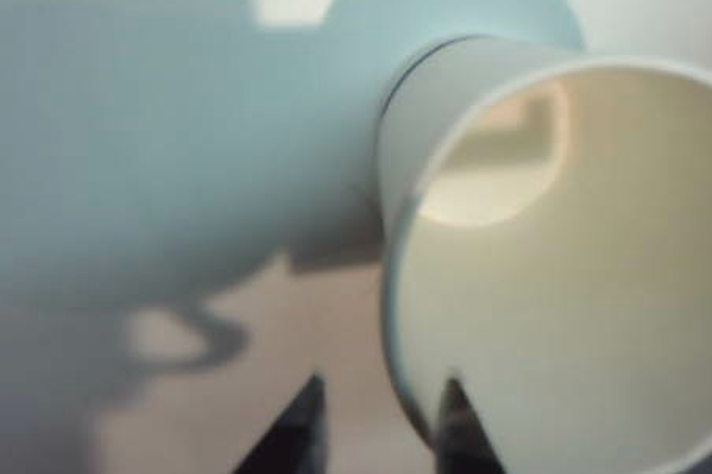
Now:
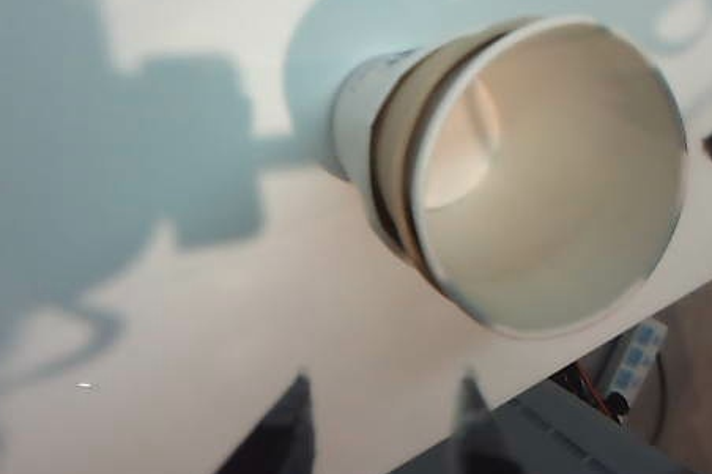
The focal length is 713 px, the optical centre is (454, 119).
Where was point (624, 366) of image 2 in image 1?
out of view
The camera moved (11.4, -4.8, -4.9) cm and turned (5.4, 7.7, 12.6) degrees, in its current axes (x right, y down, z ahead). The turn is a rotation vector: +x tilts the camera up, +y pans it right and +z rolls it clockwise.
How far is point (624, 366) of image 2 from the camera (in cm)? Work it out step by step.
In image 1: out of view, so can't triangulate
Depth by eye ~ 124.2 cm
